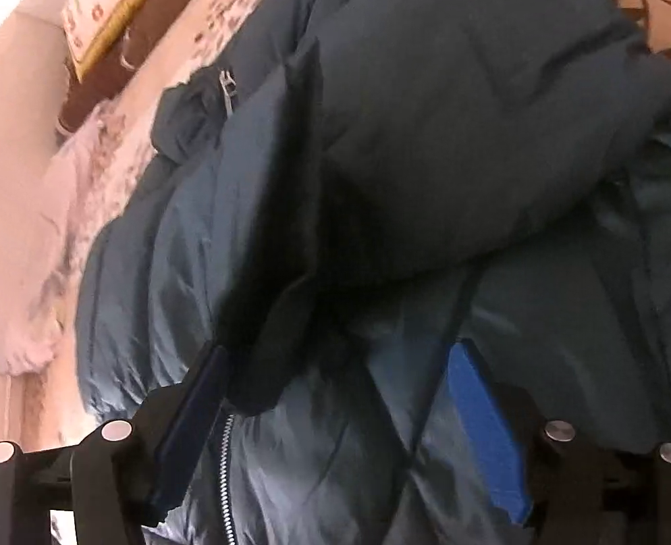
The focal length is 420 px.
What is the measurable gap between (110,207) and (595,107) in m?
0.67

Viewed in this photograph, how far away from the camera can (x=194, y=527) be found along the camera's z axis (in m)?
0.20

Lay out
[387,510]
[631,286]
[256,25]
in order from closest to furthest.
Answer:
[631,286] < [387,510] < [256,25]

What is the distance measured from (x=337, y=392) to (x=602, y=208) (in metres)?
0.12

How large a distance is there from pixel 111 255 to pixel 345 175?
0.769 feet

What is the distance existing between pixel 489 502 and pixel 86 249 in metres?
0.76

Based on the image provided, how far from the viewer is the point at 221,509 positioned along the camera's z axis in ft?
0.64

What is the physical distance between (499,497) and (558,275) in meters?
0.08

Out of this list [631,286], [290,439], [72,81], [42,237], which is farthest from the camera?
[72,81]

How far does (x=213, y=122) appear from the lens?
0.32 metres

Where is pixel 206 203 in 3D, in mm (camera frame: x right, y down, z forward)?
(-73, -39, 227)

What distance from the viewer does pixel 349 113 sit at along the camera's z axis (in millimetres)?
178

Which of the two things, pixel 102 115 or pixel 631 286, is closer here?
pixel 631 286

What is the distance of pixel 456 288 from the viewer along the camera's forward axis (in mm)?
142

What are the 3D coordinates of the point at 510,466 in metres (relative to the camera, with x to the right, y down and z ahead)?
(0.033, 0.038, 0.069)

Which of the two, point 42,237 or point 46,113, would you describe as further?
point 46,113

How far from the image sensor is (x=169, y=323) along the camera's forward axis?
227 millimetres

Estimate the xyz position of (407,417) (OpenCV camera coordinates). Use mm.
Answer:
(25, 52, 141)

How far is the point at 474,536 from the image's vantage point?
0.11 m

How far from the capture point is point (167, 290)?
235 millimetres

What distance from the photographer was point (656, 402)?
0.09 metres

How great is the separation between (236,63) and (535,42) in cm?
27.1

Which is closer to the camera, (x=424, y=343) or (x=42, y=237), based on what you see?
(x=424, y=343)
